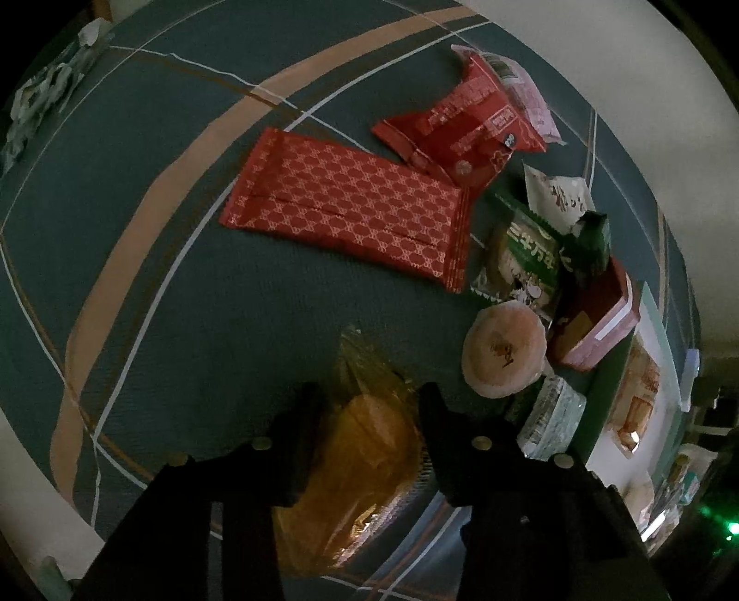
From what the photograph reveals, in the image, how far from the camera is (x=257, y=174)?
0.385ft

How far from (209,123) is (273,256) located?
3.85 inches

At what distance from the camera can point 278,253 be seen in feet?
0.405

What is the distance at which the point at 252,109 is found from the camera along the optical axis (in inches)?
4.84

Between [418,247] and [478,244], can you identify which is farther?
[478,244]

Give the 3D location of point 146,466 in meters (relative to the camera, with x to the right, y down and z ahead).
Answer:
(-0.115, 0.077, 0.098)

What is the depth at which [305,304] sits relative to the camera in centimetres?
12.5

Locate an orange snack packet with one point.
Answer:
(370, 444)

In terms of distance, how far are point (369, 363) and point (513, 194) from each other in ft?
0.469

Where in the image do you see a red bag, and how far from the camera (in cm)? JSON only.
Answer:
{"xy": [462, 134], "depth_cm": 11.8}

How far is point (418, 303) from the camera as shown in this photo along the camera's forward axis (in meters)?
0.137

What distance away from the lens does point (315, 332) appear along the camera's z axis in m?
0.125

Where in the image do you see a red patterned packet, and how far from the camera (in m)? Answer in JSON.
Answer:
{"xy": [351, 208], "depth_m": 0.123}

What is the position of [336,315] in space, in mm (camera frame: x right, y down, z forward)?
(-14, -1, 128)

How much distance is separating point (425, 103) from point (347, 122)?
0.202 ft

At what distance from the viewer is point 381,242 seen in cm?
12.4

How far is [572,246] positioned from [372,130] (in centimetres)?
12.9

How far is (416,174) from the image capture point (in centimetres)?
12.8

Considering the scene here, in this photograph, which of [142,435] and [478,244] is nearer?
[142,435]
